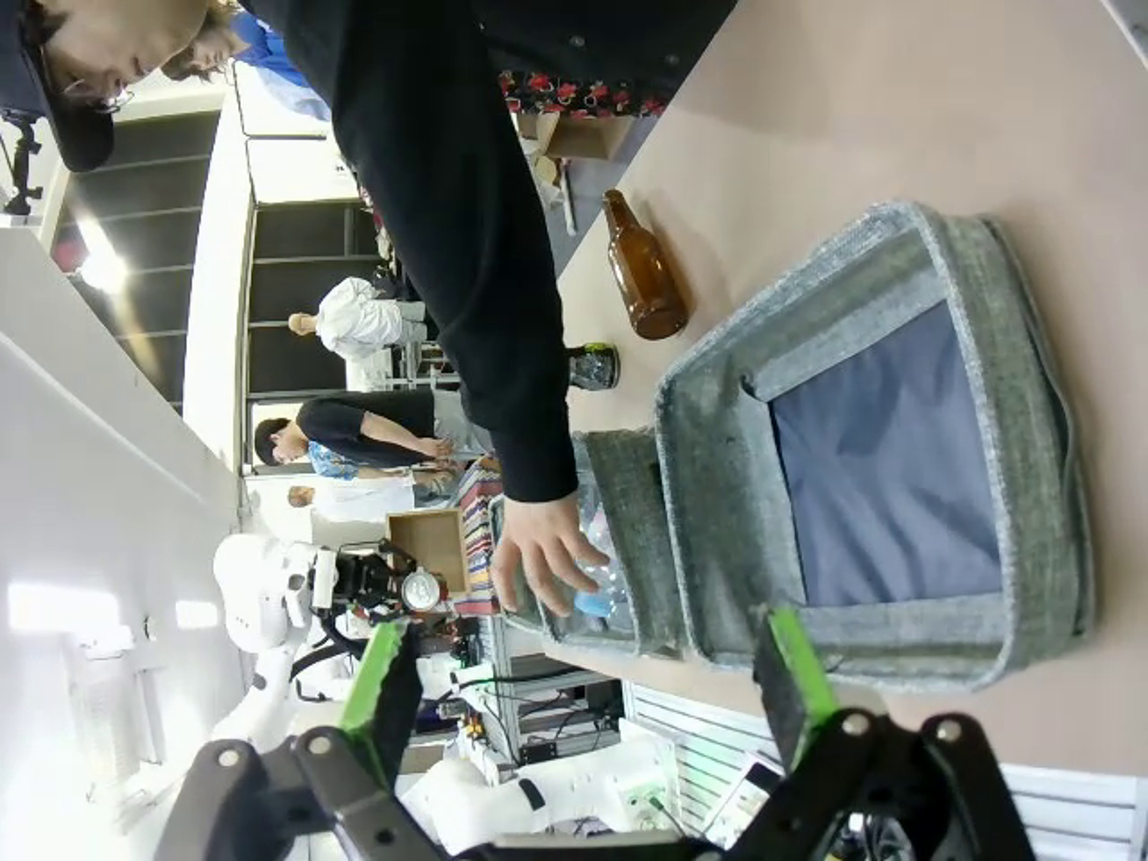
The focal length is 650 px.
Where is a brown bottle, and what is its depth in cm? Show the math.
Position in the image: (652, 295)
Endpoints: (613, 273), (662, 254)
Size in the image = sqrt((662 - 613)**2 + (273 - 254)**2) = 53 px
Actual size ~ 5.2 cm
Depth = focal length * actual size / size in the image = 650 * 5.2 / 53 = 63.8 cm
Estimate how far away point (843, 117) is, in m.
0.375
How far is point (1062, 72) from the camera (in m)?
0.213
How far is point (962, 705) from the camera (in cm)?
31.6
